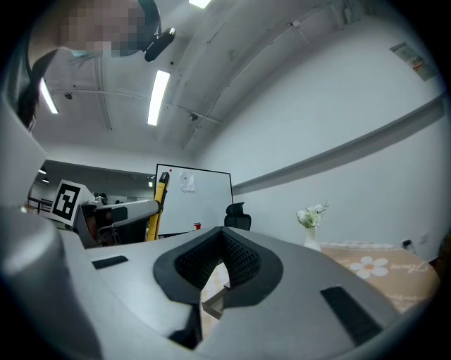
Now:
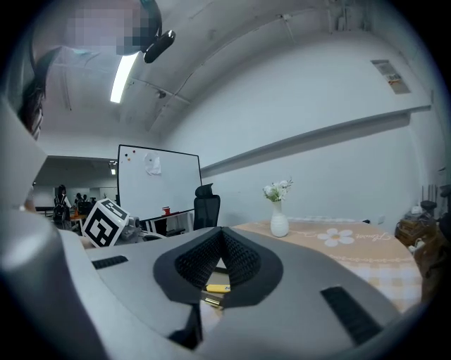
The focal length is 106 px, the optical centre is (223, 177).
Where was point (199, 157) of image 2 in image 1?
[230, 175]
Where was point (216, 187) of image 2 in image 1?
[247, 206]
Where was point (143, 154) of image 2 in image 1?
[178, 172]
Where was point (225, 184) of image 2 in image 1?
[256, 203]
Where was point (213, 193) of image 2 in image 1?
[244, 212]
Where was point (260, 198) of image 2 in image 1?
[292, 221]
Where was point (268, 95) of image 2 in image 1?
[296, 109]
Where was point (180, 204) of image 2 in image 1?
[211, 221]
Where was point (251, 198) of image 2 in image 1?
[283, 219]
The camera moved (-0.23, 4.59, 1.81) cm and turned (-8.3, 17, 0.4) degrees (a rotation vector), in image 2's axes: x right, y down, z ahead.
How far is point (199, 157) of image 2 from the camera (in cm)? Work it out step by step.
Match in image 1: (230, 175)
Lens distortion: small
Corrected for the turn = (230, 175) rotated by (8.3, -17, -0.4) degrees = (198, 159)
Shift in y = 159 - 157 = 2 px, too small to triangulate
Estimated depth: about 185.8 cm
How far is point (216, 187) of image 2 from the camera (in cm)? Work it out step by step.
Match in image 1: (247, 206)
Lens distortion: small
Corrected for the turn = (247, 206) rotated by (8.3, -17, -0.4) degrees = (215, 189)
Shift in y = 189 - 187 = 2 px, too small to triangulate
Estimated depth: about 179.3 cm
